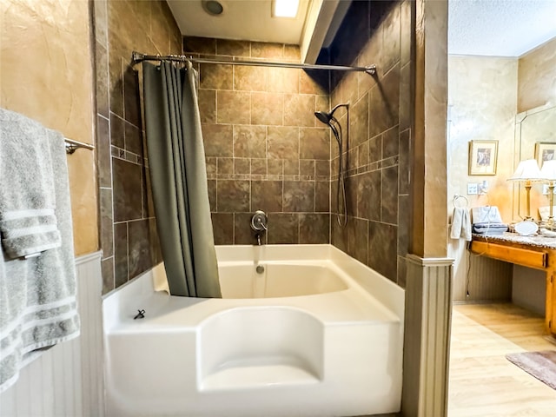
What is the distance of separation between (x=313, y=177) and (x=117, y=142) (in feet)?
5.30

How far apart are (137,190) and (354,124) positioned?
1577 mm

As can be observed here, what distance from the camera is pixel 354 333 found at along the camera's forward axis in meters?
1.22

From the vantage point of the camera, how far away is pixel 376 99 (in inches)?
59.1

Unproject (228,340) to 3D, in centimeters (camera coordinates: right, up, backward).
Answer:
(-27, -72, -133)

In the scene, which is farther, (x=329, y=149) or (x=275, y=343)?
(x=329, y=149)

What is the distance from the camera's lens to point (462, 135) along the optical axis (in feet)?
8.79

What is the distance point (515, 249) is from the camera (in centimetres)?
222

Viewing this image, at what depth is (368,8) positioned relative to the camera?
160 centimetres

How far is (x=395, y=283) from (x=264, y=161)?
1.53 meters

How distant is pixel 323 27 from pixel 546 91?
2462 mm

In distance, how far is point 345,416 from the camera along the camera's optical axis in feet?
4.09

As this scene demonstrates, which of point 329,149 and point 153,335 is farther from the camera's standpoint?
point 329,149

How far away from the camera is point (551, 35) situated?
7.43 feet

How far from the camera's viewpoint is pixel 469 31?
2.21 metres

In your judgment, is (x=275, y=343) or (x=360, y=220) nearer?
(x=275, y=343)

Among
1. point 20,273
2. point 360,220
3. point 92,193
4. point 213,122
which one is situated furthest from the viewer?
point 213,122

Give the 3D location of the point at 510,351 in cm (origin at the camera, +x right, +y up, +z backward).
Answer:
(178, -110, -187)

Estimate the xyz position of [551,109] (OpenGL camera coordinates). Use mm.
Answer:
(2682, 968, -2396)

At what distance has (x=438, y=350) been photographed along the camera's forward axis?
1110 millimetres

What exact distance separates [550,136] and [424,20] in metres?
2.44

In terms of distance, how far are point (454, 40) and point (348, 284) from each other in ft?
8.40

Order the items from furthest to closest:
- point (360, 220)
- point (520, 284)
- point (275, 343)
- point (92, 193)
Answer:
point (520, 284) → point (360, 220) → point (275, 343) → point (92, 193)
